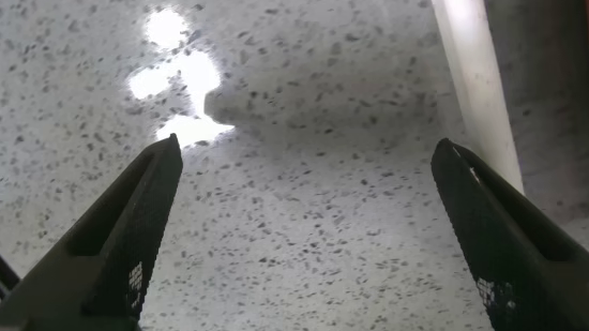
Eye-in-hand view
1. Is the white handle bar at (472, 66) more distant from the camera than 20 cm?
no
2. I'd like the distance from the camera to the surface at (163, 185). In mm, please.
108 mm
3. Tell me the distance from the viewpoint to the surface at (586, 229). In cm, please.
17 cm
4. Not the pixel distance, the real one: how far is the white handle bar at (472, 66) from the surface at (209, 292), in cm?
17 cm
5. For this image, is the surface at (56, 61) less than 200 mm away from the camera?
yes
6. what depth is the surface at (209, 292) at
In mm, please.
192 mm
